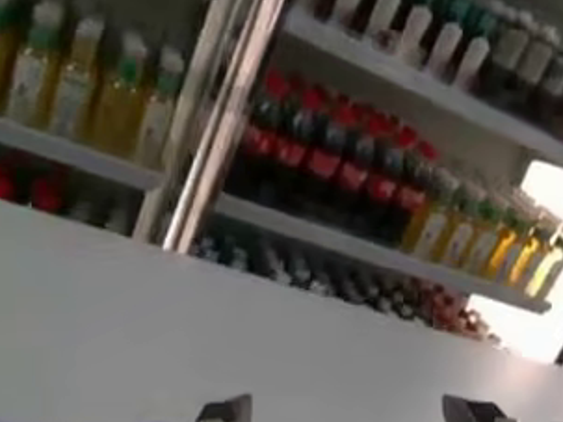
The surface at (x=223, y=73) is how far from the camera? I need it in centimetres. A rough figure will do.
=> 102
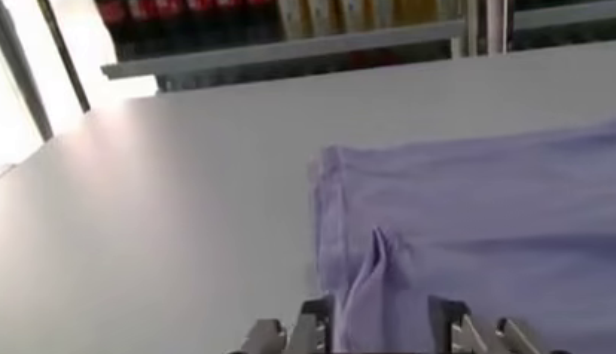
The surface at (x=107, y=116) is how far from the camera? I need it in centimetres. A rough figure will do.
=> 68
